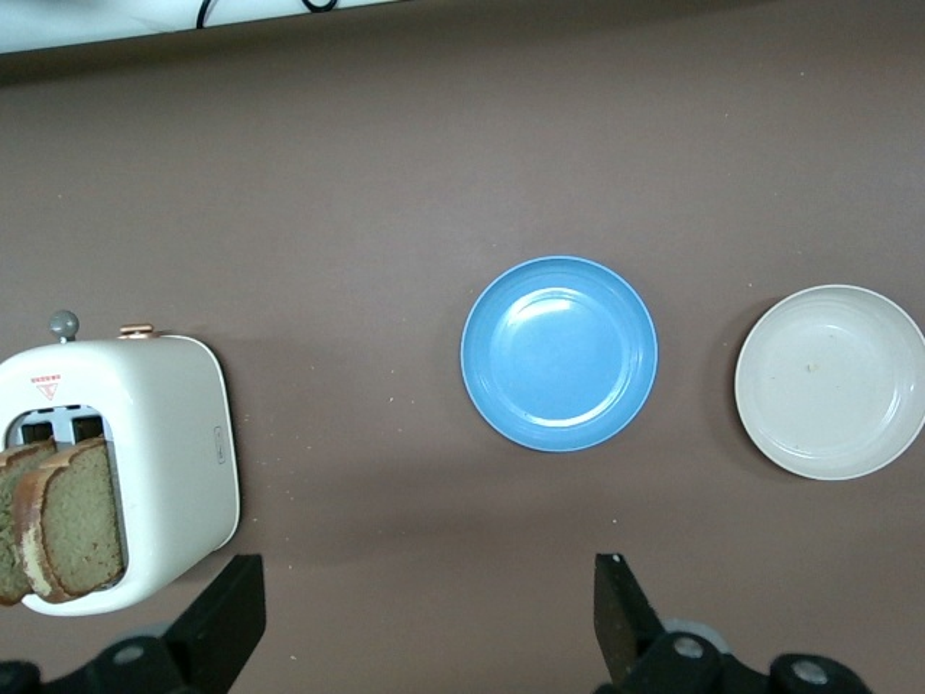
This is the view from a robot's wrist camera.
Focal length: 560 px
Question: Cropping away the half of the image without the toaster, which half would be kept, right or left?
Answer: left

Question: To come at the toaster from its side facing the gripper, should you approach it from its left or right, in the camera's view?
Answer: right

